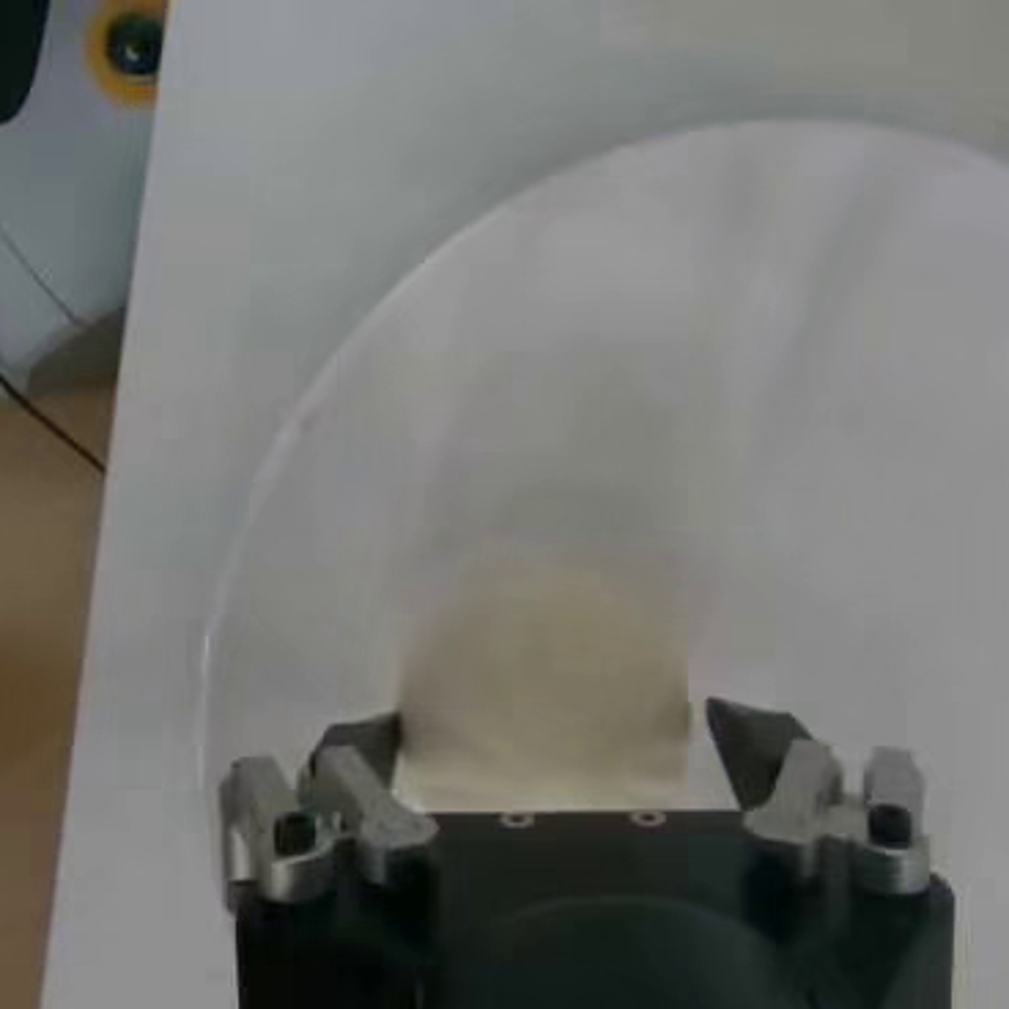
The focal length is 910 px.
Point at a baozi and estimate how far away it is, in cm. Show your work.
Location: (541, 659)
Opposite edges: (401, 686), (686, 686)
Size in pixels = 686 - 401 = 285 px
Actual size ≈ 8.1 cm
Distance = focal length × actual size / size in pixels = 910 × 8.1 / 285 = 25.9 cm
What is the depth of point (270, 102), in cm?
23.4
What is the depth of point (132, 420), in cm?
23.7
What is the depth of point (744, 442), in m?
0.25
